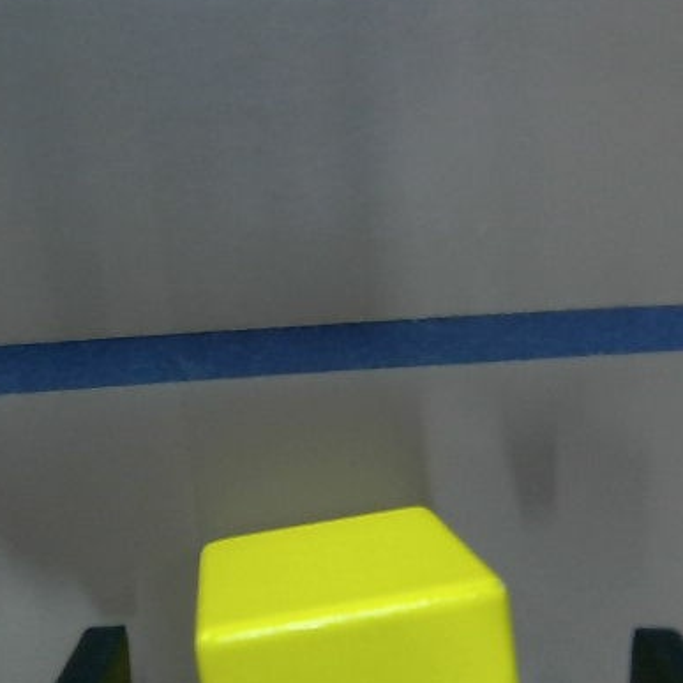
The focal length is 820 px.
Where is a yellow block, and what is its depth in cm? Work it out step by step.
Position in the image: (350, 655)
Opposite edges: (200, 682), (514, 652)
Apparent size = √((514 − 200)² + (682 − 652)²) = 315 px
True size ≈ 5.1 cm
Depth = focal length × true size ÷ apparent size = 820 × 5.1 ÷ 315 = 13.3 cm
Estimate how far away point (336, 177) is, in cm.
17.0
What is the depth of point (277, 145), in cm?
16.8
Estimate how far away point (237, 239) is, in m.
0.17
